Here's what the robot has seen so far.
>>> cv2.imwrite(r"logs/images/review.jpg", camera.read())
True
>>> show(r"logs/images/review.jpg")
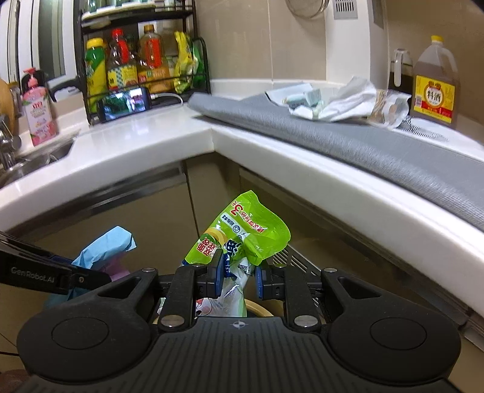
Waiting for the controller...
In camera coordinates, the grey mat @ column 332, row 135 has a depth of twenty centimetres.
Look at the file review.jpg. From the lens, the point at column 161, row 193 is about thirty-four centimetres away.
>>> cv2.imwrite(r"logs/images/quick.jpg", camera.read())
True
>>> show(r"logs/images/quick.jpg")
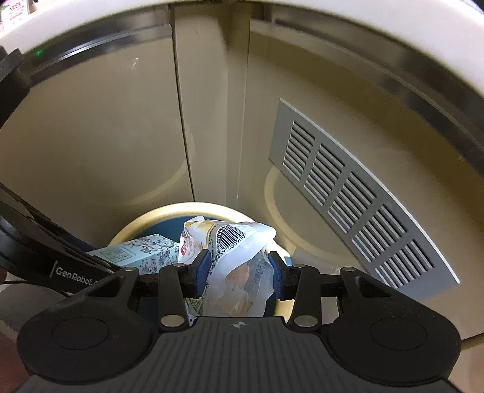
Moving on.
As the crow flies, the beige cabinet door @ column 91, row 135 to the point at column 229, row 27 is twenty-two centimetres.
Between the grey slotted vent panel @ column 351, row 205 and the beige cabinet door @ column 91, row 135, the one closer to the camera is the grey slotted vent panel.
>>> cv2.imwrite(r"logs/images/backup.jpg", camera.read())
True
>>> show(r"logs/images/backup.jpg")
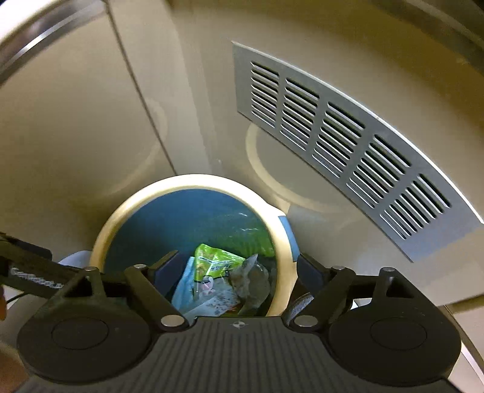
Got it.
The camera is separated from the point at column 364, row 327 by five centimetres.
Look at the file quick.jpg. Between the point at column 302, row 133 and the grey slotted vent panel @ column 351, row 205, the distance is nine centimetres.
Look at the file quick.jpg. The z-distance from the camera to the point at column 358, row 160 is seventeen centimetres.
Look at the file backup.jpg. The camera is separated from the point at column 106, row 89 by nineteen centimetres.
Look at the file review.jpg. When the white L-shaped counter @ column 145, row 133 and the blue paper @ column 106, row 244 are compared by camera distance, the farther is the white L-shaped counter.
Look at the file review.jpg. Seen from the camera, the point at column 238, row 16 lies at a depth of forty-seven centimetres.
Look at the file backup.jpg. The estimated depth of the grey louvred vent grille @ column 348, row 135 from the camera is fourteen centimetres.
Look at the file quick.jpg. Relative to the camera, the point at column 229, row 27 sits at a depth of twenty-two centimetres.
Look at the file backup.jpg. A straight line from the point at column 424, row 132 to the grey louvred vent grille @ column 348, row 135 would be six centimetres long.
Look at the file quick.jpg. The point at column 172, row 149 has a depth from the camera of thirty-three centimetres.
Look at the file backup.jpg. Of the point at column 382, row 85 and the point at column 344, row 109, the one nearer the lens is the point at column 382, row 85.
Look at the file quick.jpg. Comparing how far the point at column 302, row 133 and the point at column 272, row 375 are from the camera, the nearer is the point at column 272, row 375.
